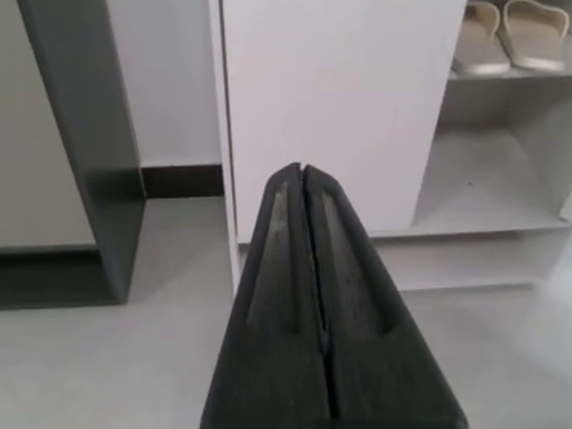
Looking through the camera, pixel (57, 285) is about 70.6 cm away.
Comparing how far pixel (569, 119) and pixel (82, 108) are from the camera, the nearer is pixel (82, 108).
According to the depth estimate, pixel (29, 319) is 70.0 cm from the camera.
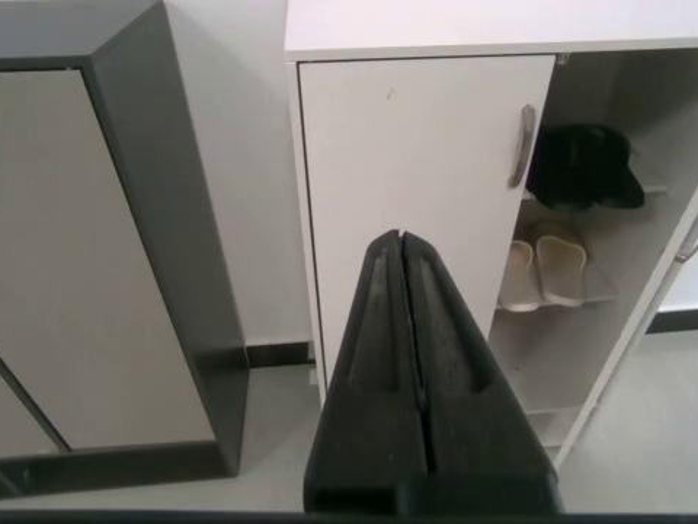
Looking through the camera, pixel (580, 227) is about 78.4 cm away.
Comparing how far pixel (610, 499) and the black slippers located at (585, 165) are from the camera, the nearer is the black slippers located at (585, 165).
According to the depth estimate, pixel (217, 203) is 78.5 cm from the camera.
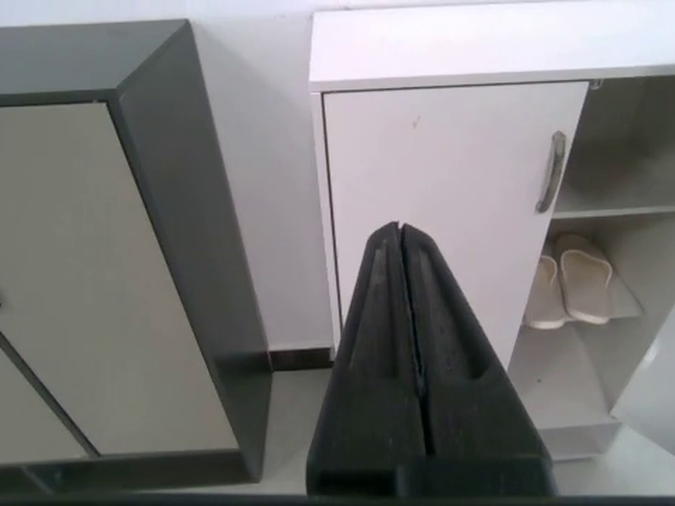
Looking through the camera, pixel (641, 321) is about 64.2 cm away.
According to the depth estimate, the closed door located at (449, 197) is 45.2 cm from the camera.
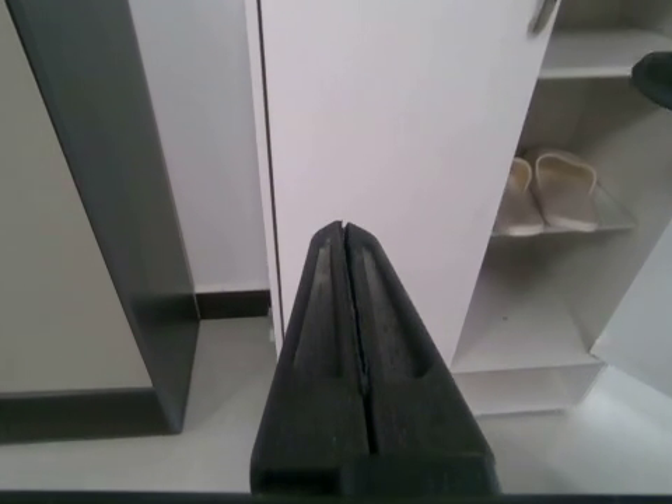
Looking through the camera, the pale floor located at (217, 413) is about 71.3 cm away.
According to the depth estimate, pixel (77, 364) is 55.8 cm from the camera.
